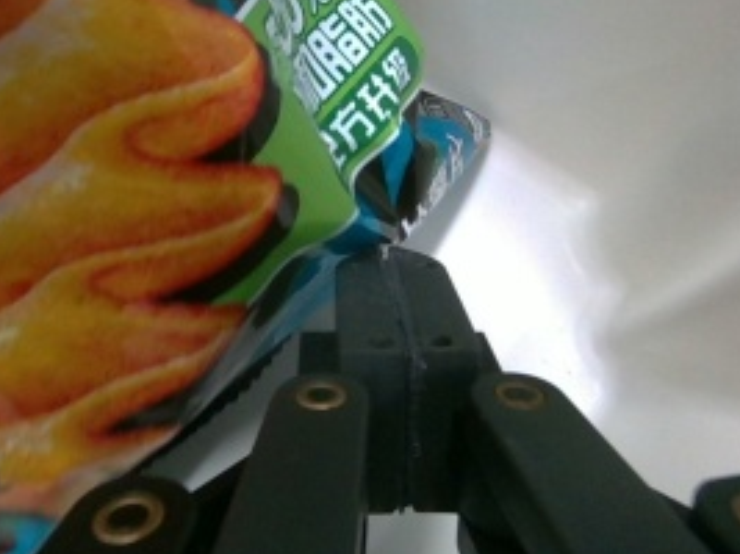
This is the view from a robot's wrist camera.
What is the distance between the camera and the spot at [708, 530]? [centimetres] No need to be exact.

About 6 centimetres

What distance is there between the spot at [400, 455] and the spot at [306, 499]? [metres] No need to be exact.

About 0.03 metres

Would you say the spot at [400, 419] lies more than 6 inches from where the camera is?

Nope

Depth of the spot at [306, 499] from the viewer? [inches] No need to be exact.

About 2 inches

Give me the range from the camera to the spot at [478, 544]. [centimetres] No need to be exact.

About 7 centimetres

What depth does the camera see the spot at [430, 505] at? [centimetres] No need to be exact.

About 8 centimetres

